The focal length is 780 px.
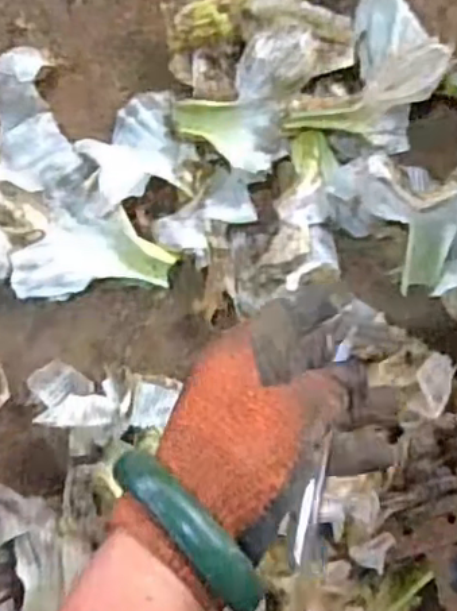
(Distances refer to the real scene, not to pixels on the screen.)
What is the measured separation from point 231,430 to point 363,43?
28.8 cm

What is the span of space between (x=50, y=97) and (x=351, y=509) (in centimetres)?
33.8

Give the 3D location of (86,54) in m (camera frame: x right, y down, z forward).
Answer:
(-0.094, -0.167, 0.508)

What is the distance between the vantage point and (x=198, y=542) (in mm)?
284

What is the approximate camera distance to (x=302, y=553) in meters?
0.348

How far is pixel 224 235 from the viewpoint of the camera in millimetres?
521

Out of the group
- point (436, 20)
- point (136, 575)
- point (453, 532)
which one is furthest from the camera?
point (453, 532)

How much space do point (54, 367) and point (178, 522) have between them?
29.0cm

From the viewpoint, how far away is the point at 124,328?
548 millimetres

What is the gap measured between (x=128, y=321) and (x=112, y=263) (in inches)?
1.74

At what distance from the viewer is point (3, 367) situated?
0.553 metres

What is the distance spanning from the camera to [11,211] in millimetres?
525

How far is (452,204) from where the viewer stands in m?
0.503

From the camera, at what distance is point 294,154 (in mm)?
491

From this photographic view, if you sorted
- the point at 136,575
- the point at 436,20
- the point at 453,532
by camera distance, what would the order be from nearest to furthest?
1. the point at 136,575
2. the point at 436,20
3. the point at 453,532

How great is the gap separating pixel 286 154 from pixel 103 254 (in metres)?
0.140

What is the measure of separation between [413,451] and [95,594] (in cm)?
30.7

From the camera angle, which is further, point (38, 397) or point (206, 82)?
point (38, 397)

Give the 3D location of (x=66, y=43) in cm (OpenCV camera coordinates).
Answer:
(-10.8, -17.3, 50.7)

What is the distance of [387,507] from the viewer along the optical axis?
1.787ft

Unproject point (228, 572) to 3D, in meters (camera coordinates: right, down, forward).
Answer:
(0.000, 0.092, 0.284)

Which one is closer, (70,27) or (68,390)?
(70,27)

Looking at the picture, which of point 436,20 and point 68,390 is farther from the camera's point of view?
point 68,390
